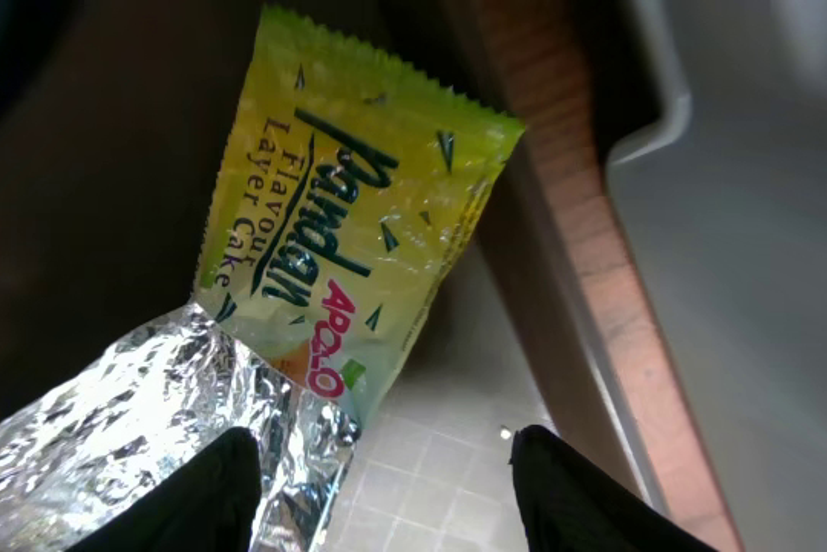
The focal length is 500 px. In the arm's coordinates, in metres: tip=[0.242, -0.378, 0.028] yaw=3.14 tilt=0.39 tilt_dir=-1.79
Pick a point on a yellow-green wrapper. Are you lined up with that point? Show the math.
Yellow-green wrapper: pixel (366, 154)
Going straight down, the gripper lands at: (372, 426)
Error right in the picture ≈ -0.002 m
Error up in the picture ≈ 0.057 m
Picture right, in the arm's axes = (cos(yaw), sin(yaw)) = (cos(3.14), sin(3.14)) = (-1.000, 0.002)
Picture up, in the arm's axes = (-sin(yaw), cos(yaw)) = (-0.002, -1.000)
Move = error right × picture right + error up × picture up = -0.002 × (-1.000, 0.002) + 0.057 × (-0.002, -1.000) = (0.002, -0.057) m
Goal = tip + move = (0.242, -0.378) + (0.002, -0.057) = (0.244, -0.435) m
Distance to move = √(0.002² + (-0.057)²) = 0.057 m
Lined up (within 0.02 m)? 0.057 ≥ 0.02, so no
